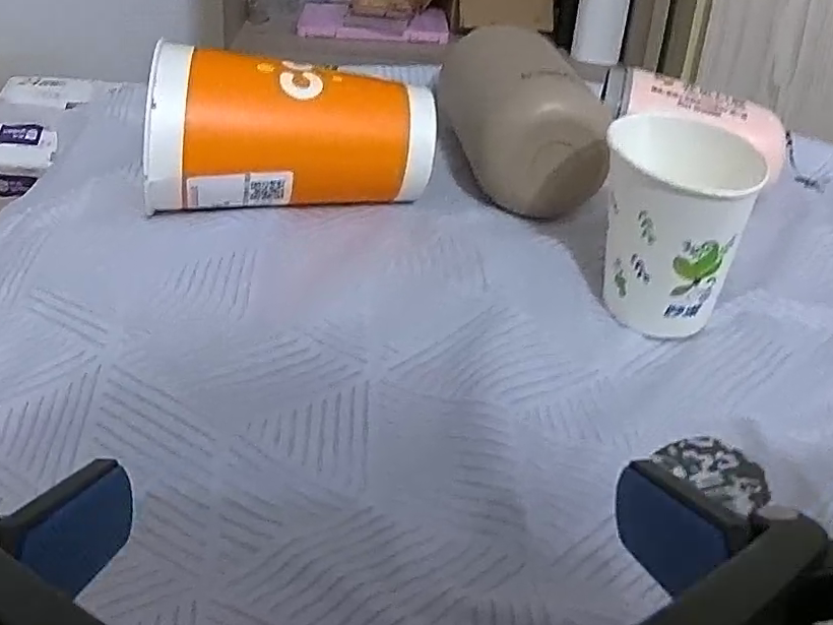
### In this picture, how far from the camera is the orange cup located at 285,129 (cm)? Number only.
34.7

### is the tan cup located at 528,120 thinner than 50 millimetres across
no

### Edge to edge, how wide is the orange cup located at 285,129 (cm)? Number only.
7.1

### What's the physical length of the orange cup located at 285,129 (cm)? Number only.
14.1

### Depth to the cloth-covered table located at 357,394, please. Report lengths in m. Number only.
0.281

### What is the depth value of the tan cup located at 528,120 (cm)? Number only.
35.5

